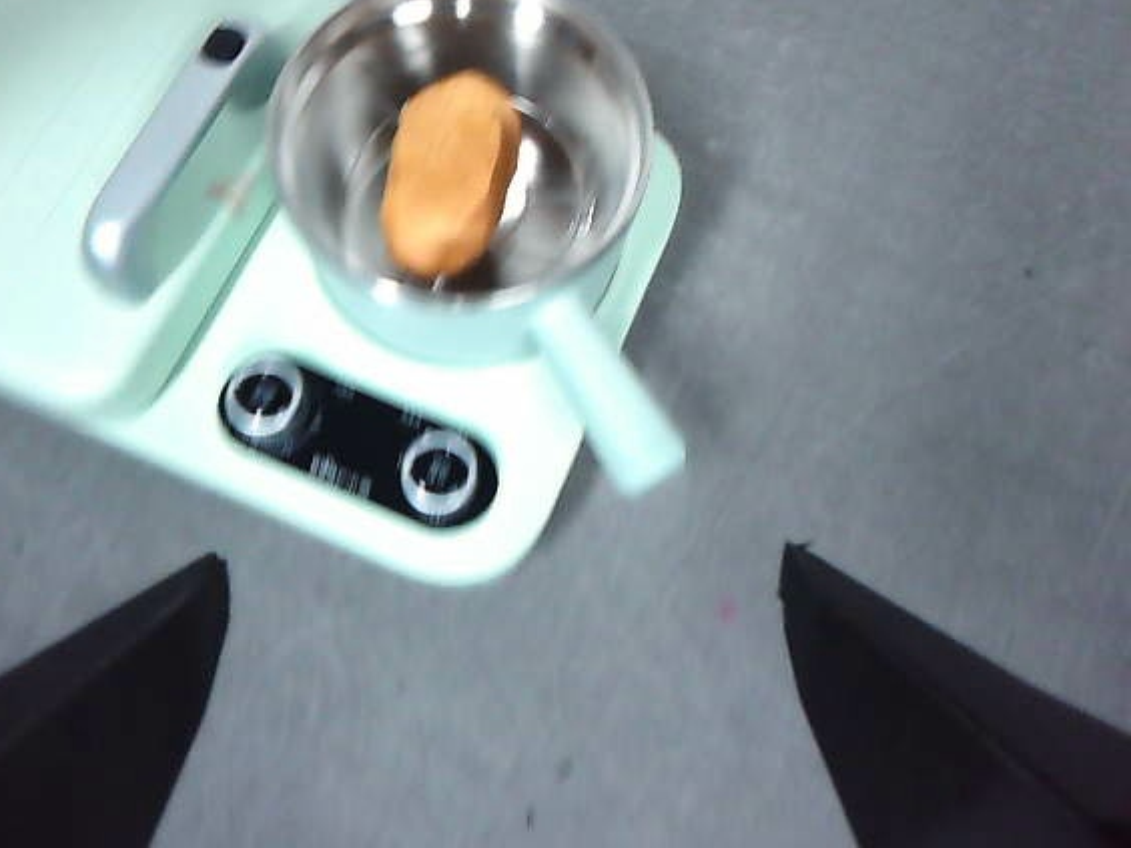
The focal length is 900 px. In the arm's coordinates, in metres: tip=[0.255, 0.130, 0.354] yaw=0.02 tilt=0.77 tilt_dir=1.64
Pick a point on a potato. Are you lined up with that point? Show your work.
Potato: at (452, 173)
Spot straight below the gripper: (531, 696)
Gap right in the image ≈ -0.030 m
Gap up in the image ≈ 0.190 m
Image right, in the arm's axes = (cos(yaw), sin(yaw)) = (cos(0.02), sin(0.02)) = (1.000, 0.020)
Image up, in the arm's axes = (-sin(yaw), cos(yaw)) = (-0.020, 1.000)
Move = gap right × image right + gap up × image up = -0.030 × (1.000, 0.020) + 0.190 × (-0.020, 1.000) = (-0.034, 0.189) m
Goal = tip + move = (0.255, 0.130) + (-0.034, 0.189) = (0.221, 0.319) m
Distance to move = √((-0.034)² + 0.189²) = 0.192 m
Lined up (within 0.02 m)? 0.192 ≥ 0.02, so no
